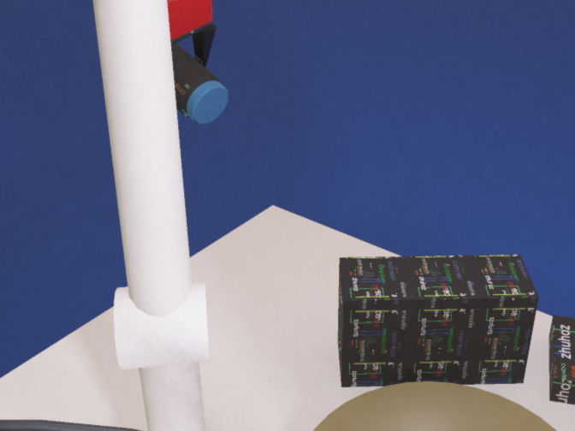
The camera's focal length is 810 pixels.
Looking at pixel (x=514, y=197) and pixel (x=395, y=374), the one further back is pixel (x=514, y=197).
Pixel (x=340, y=157) appears at a camera distance of 2744 millimetres.
Pixel (x=458, y=415) is at a depth of 662 millimetres.
